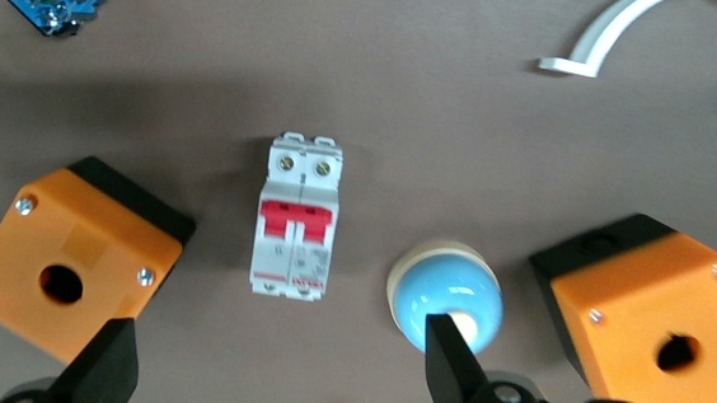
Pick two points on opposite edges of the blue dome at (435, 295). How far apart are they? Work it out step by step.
Physical span ≈ 6.2 cm
Opposite edges: (387, 293), (501, 298)
Span in the image = sqrt((501 - 387)^2 + (298 - 293)^2) = 114 px
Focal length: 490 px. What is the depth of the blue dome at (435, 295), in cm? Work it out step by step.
Distance from the camera = focal length * physical span / span in the image = 490 * 6.2 / 114 = 26.6 cm
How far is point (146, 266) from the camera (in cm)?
22.8
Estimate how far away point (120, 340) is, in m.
0.137
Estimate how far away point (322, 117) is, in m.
0.276
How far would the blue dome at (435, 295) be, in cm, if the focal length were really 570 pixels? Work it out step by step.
Distance from the camera = focal length * physical span / span in the image = 570 * 6.2 / 114 = 31.0 cm
